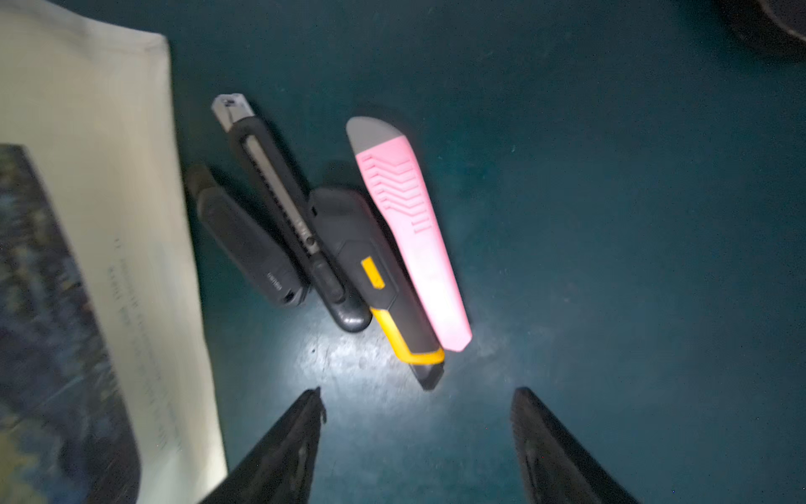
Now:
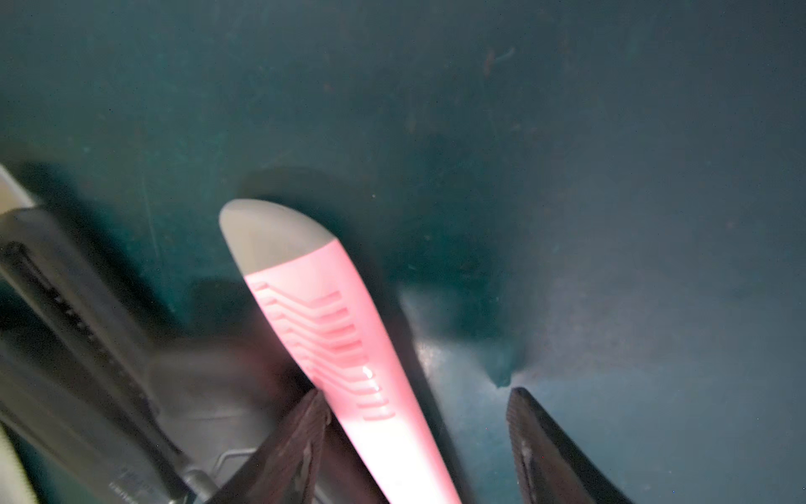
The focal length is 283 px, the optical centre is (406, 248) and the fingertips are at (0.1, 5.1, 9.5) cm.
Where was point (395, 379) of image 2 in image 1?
[430, 210]
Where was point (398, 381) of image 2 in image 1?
[431, 212]
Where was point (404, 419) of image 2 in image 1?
[433, 231]
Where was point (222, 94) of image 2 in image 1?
[355, 66]
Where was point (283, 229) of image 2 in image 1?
[384, 127]
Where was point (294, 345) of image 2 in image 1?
[380, 192]
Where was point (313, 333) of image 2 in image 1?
[394, 182]
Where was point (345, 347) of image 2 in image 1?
[409, 189]
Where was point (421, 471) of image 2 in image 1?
[439, 262]
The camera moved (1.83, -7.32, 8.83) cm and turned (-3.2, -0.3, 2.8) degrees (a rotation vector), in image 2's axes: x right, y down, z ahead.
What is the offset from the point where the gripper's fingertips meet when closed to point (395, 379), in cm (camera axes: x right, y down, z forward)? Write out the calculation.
Same point in image 1: (430, 210)
Lens distortion: small
Without the rotation = (430, 210) rotated by (3.2, 0.3, -2.8) degrees = (429, 193)
Parallax in y = 193 - 379 = -186 px
Pixels from centre = 193 - 248 = -55 px
Depth = (focal length * move down - pixels from centre * move ahead) / parallax = (283 * (-7.32) - (-55) * 8.83) / (-186) = (-2071.56 - (-485.65)) / (-186) = -1585.91 / (-186) = 8.5 cm
Right of the camera ≈ -0.3 cm
Down from the camera ≈ 3.7 cm
From the fingertips = (right, down, depth) - fingertips = (-0.3, 3.7, 8.5) - (0.1, 5.1, 9.5) = (-0.4, -1.4, -1.0) cm
Between the fingers? maybe
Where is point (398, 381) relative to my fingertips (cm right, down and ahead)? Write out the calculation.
Same point in image 1: (431, 212)
Lens distortion: small
Without the rotation = (431, 212) rotated by (3.2, 0.3, -2.8) degrees = (431, 195)
Parallax in y = 195 - 381 = -186 px
Pixels from centre = 195 - 248 = -53 px
Depth = (focal length * move down - pixels from centre * move ahead) / parallax = (283 * (-7.32) - (-53) * 8.83) / (-186) = (-2071.56 - (-467.99)) / (-186) = -1603.57 / (-186) = 8.6 cm
Right of the camera ≈ -0.3 cm
Down from the camera ≈ 3.8 cm
From the fingertips = (right, down, depth) - fingertips = (-0.3, 3.8, 8.6) - (0.1, 5.1, 9.5) = (-0.4, -1.3, -0.9) cm
Between the fingers? maybe
